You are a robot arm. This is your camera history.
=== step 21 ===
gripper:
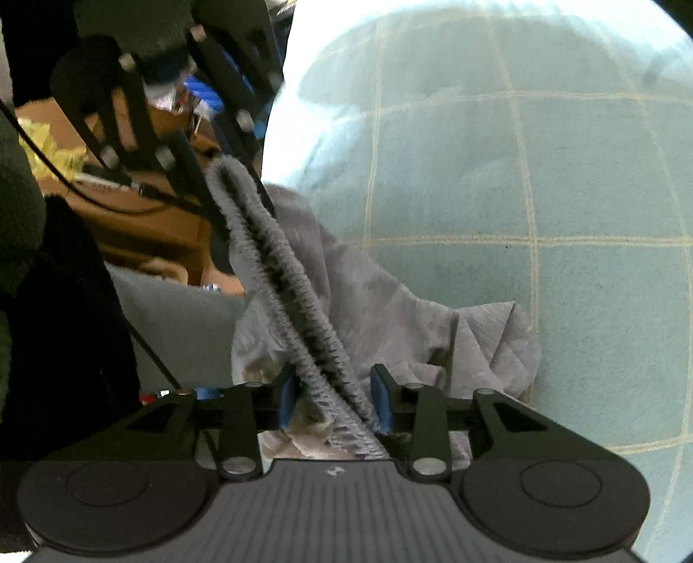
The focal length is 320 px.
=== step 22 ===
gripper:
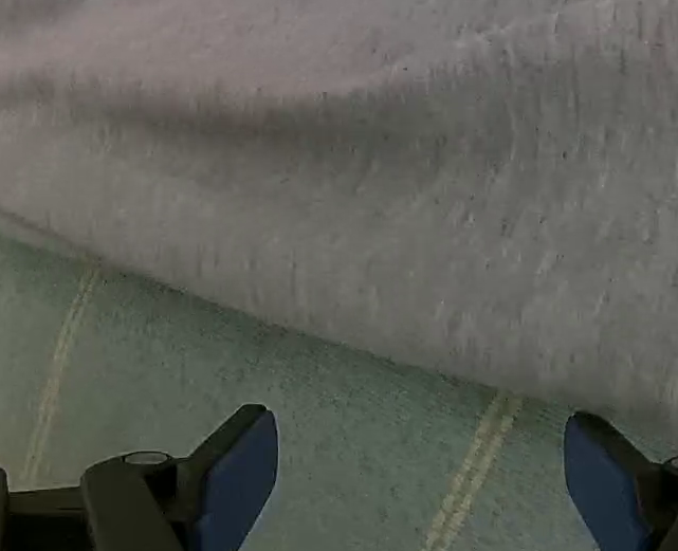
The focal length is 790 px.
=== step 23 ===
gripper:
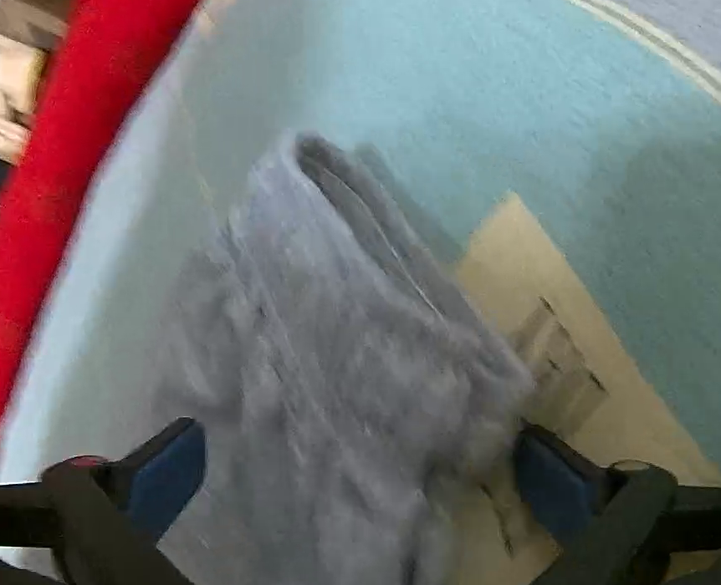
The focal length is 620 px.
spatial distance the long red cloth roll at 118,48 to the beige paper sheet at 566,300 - 62.4 centimeters
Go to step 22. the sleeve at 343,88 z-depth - 19.2 centimeters
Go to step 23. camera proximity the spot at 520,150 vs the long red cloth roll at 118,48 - the spot at 520,150
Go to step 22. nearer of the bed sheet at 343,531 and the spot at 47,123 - the bed sheet at 343,531
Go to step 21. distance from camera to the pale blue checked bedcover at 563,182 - 20.7 centimeters
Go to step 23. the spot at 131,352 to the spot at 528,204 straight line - 27.9 centimeters
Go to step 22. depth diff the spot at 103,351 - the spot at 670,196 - 12.5 centimeters
